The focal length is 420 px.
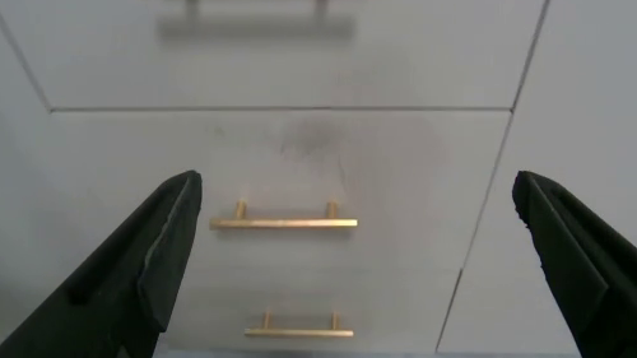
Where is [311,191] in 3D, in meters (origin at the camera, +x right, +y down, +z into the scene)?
(-0.007, 0.014, 0.429)

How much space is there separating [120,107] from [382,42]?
22.9cm

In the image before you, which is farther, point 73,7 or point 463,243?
point 463,243

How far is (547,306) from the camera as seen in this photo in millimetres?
582

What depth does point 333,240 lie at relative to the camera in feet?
1.585

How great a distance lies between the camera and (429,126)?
1.221ft

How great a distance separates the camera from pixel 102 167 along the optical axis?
0.414 metres

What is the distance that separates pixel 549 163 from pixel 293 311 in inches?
15.28

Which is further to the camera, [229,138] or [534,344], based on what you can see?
[534,344]

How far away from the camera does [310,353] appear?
2.508 feet

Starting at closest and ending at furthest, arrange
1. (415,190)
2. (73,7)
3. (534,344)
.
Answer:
(73,7) → (415,190) → (534,344)

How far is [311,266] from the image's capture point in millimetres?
522

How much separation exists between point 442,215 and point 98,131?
35.1 cm

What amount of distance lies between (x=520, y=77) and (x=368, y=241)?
0.782 ft

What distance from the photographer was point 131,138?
0.388 metres

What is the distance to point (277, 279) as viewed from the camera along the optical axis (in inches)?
21.44

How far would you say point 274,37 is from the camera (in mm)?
321

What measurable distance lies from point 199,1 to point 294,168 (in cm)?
16.9

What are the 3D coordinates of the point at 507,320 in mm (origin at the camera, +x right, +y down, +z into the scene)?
(286, 214, 614)

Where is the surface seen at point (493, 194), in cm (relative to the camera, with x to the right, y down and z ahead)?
(18.2, 1.6, 42.8)

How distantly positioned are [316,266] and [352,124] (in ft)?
0.723

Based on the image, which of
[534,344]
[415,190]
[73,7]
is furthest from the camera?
[534,344]
